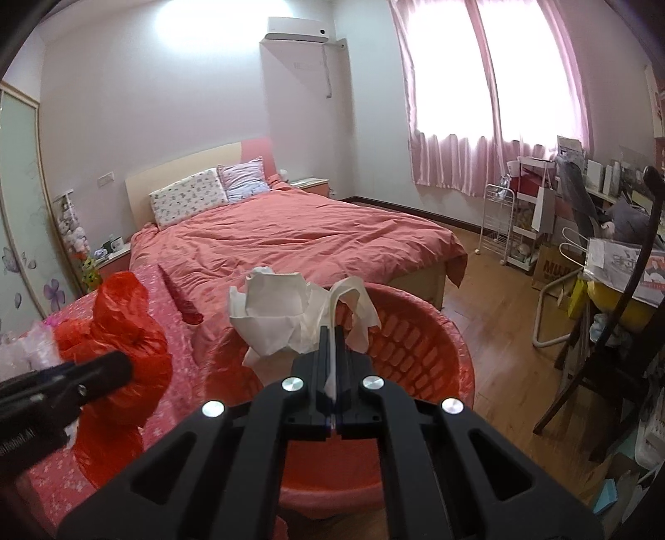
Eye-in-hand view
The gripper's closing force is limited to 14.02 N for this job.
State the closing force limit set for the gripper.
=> 14.02 N
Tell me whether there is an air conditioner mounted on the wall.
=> Yes, there is.
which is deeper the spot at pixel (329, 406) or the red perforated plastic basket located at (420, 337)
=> The farther one is the red perforated plastic basket located at (420, 337).
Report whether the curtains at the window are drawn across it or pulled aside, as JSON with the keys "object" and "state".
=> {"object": "curtains", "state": "drawn across"}
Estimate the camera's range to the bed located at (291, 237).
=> Around 1222 millimetres.
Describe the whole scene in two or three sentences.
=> This is a bedroom with a wood-look floor, a bed with pinkish-red bedding and two patterned pillows, and a window with pink curtains. In the foreground, a dark gripper is over a red plastic basket with crumpled white material at its top, and a red plastic bag is to the left. A white wire rack and a cluttered area with a chair and various items are on the right side.
